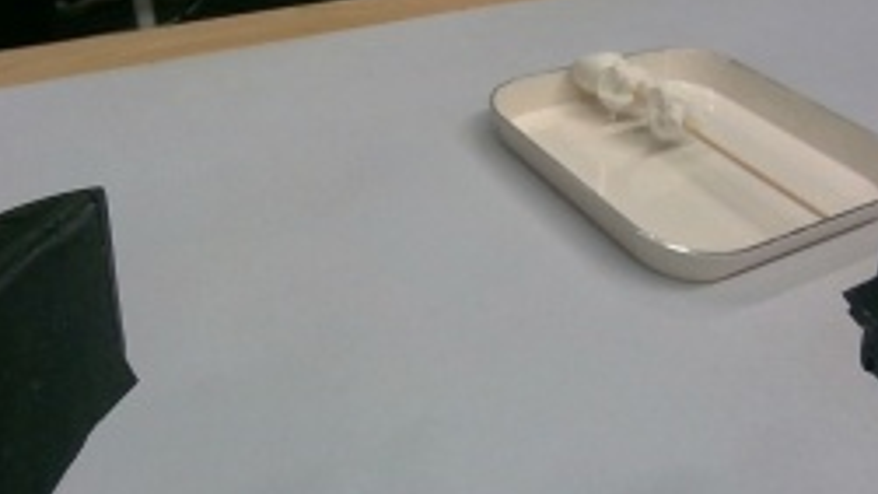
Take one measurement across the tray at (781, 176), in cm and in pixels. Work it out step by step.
Actual span ≈ 15.5 cm
Opposite edges: (530, 78), (827, 234)
Span in the image = √((827 - 530)² + (234 - 78)²) = 335 px
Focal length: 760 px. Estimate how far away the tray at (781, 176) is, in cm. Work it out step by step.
Distance from the camera = focal length · actual span / span in the image = 760 · 15.5 / 335 = 35.2 cm
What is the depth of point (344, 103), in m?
0.393
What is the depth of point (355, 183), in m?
0.333
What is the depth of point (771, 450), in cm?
22.5
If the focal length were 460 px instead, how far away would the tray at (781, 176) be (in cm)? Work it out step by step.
Distance from the camera = focal length · actual span / span in the image = 460 · 15.5 / 335 = 21.3 cm
